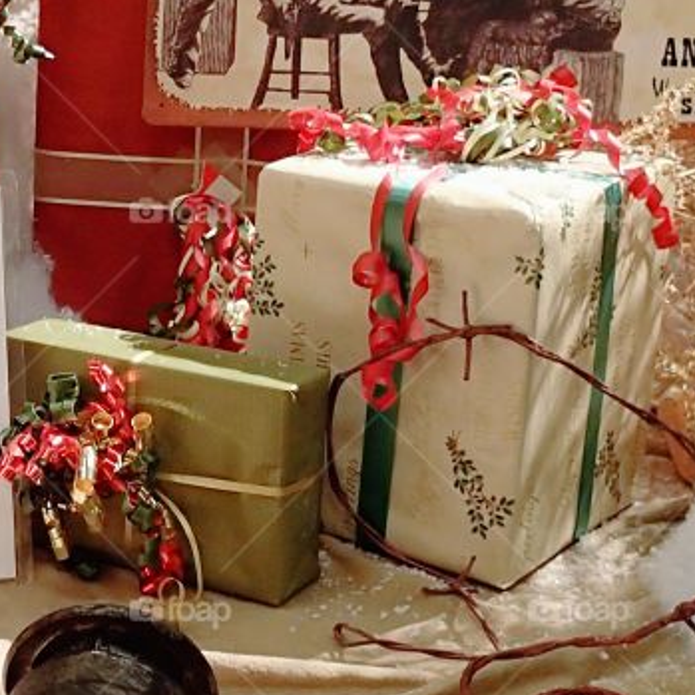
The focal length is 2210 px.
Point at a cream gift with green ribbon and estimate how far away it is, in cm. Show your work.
Location: (474, 401)
Edge pixels: (361, 156), (556, 554)
Apparent size = √((556 − 361)² + (554 − 156)²) = 443 px
True size ≈ 23.4 cm
Depth = focal length × true size / apparent size = 2210 × 23.4 / 443 = 116.7 cm
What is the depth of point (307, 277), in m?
1.200
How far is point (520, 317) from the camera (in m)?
1.129
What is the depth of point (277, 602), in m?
1.167
